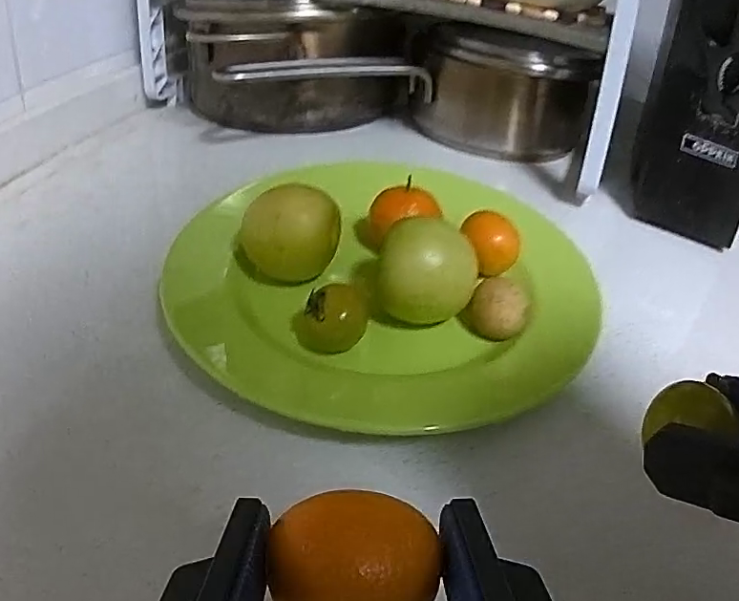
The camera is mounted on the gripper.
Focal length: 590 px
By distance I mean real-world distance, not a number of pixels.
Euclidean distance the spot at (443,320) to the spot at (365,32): 27.2 centimeters
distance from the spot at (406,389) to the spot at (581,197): 25.1 centimeters
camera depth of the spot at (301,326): 26.8 centimeters
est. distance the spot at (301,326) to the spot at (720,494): 19.7 centimeters
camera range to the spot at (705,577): 17.8 centimeters
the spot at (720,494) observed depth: 10.6 centimeters
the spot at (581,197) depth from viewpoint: 40.6 centimeters
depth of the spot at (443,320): 26.7 centimeters
